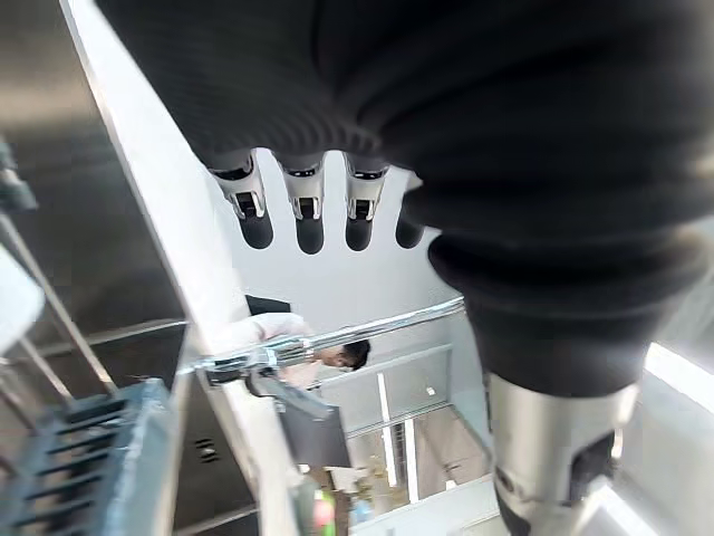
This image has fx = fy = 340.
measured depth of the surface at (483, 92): 5 cm
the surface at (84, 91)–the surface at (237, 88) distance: 32 cm
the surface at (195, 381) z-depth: 40 cm
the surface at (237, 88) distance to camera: 7 cm
